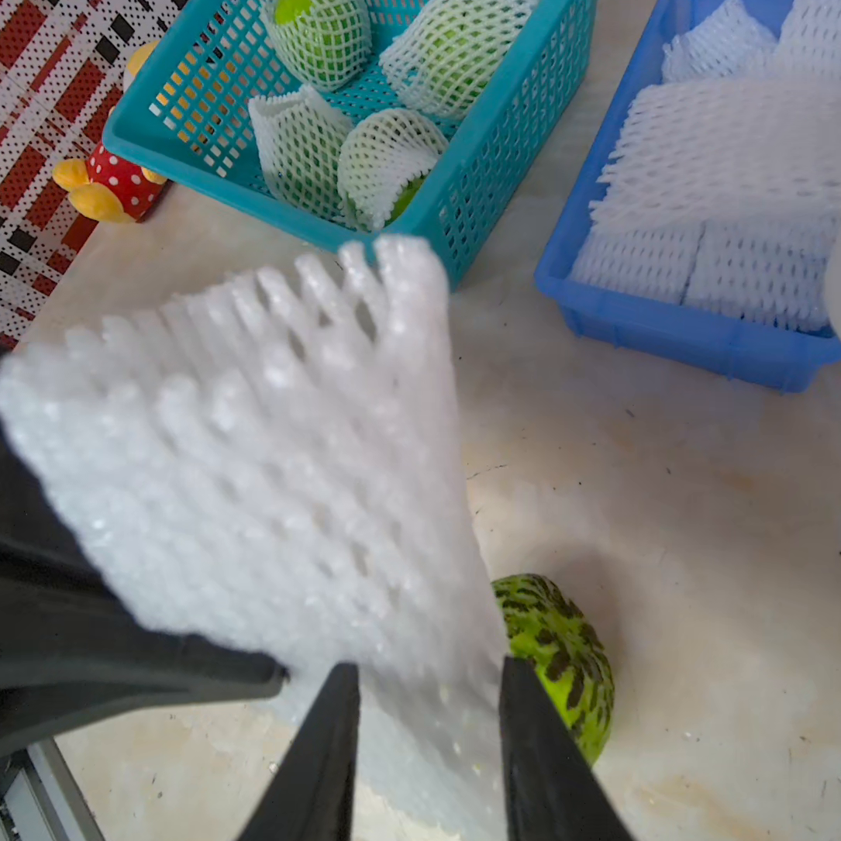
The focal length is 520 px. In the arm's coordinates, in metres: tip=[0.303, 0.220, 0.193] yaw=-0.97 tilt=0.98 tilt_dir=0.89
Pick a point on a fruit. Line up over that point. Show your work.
Fruit: at (548, 631)
Spot straight below the gripper: (571, 688)
Gap right in the image ~ 0.003 m
Gap up in the image ~ 0.019 m
Image right, in the arm's axes = (cos(yaw), sin(yaw)) = (cos(-0.97), sin(-0.97)) = (0.565, -0.825)
Image up, in the arm's axes = (-sin(yaw), cos(yaw)) = (0.825, 0.565)
Move = gap right * image right + gap up * image up = 0.003 * (0.565, -0.825) + 0.019 * (0.825, 0.565) = (0.017, 0.008) m
New position = tip + move = (0.303, 0.220) + (0.017, 0.008) = (0.320, 0.228) m
Length of the move = sqrt(0.017**2 + 0.008**2) = 0.019 m
Lined up already (within 0.02 m)? 0.019 < 0.02, so yes
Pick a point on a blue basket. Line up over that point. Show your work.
Blue basket: at (739, 340)
Spot straight below the gripper: (571, 688)
Gap right in the image ~ 0.093 m
Gap up in the image ~ 0.121 m
Image right, in the arm's axes = (cos(yaw), sin(yaw)) = (cos(-0.97), sin(-0.97)) = (0.565, -0.825)
Image up, in the arm's axes = (-sin(yaw), cos(yaw)) = (0.825, 0.565)
Move = gap right * image right + gap up * image up = 0.093 * (0.565, -0.825) + 0.121 * (0.825, 0.565) = (0.152, -0.008) m
New position = tip + move = (0.303, 0.220) + (0.152, -0.008) = (0.455, 0.212) m
Length of the move = sqrt(0.152**2 + (-0.008)**2) = 0.152 m
Lined up already (within 0.02 m)? 0.152 >= 0.02, so no
